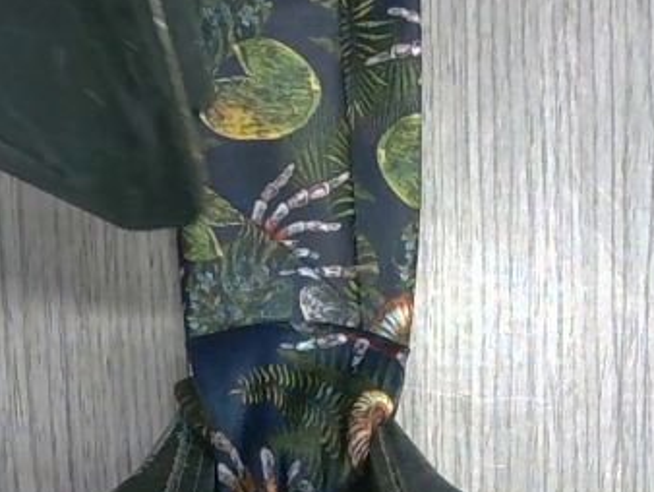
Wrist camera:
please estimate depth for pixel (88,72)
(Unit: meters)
roughly 0.093 meters
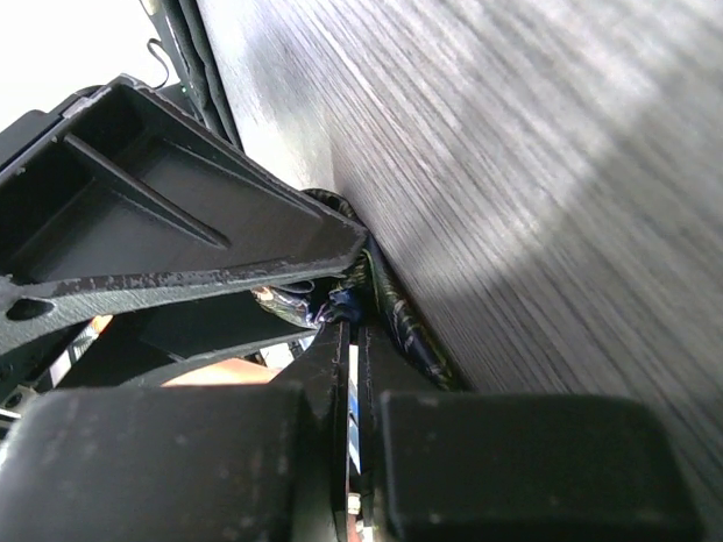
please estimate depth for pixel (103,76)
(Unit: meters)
roughly 0.722 meters
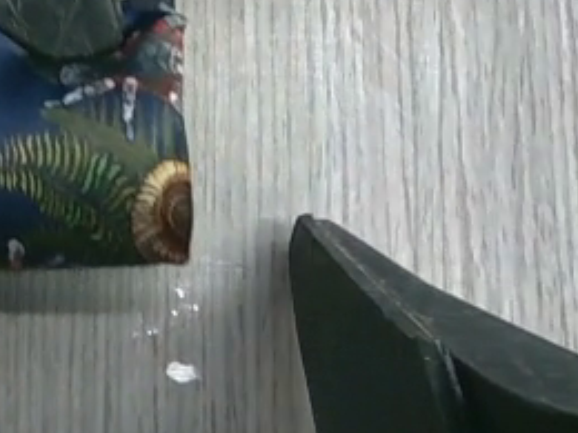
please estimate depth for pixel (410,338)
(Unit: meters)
roughly 0.097 meters
